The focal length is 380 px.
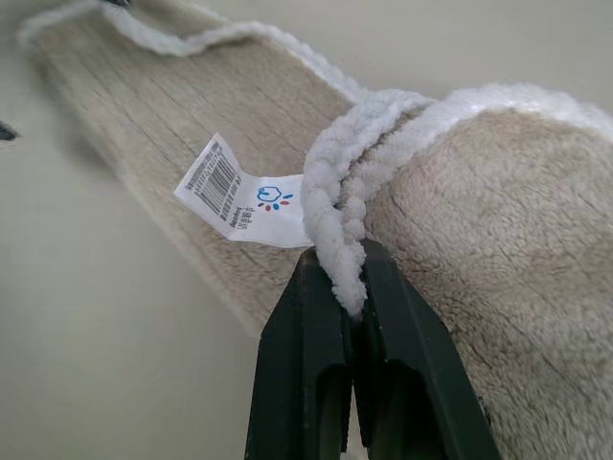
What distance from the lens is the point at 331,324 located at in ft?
0.20

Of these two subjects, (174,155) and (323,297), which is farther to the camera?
(174,155)

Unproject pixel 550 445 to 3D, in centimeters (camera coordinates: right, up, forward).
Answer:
(4.7, -4.1, 7.1)

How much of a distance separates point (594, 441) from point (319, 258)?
63 mm

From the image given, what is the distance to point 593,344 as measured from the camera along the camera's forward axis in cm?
7.8

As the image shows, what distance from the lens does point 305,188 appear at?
0.08 meters

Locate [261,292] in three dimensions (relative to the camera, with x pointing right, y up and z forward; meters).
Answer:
(-0.011, -0.017, 0.101)

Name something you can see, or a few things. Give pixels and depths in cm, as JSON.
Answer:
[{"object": "white printed label", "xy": [247, 196], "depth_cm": 11.9}]

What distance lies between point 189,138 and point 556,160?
115 mm

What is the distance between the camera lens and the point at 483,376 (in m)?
0.08

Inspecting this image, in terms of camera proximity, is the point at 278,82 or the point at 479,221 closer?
the point at 479,221

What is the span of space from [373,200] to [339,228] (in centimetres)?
2.9

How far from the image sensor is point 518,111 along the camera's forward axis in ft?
0.34

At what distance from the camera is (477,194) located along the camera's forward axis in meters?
0.10

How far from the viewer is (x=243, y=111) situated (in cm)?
14.4

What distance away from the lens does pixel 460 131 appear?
104 millimetres
